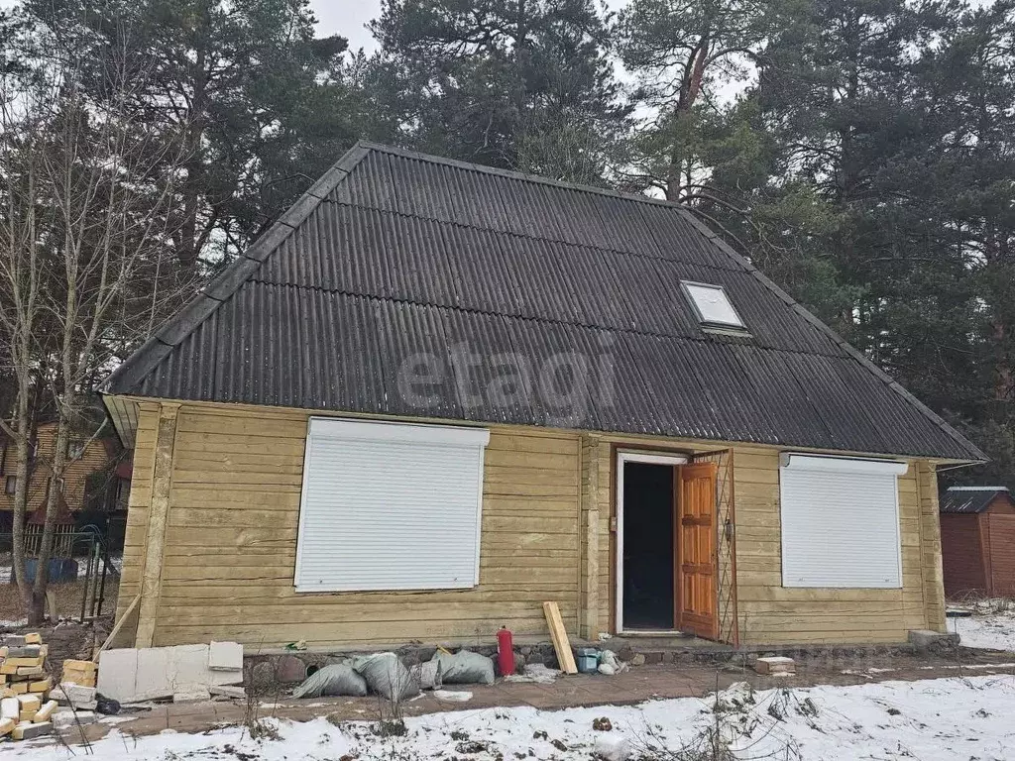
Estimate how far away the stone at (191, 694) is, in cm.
648.2
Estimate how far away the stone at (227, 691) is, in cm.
655.9
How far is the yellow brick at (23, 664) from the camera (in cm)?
605.9
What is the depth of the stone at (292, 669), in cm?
709.4
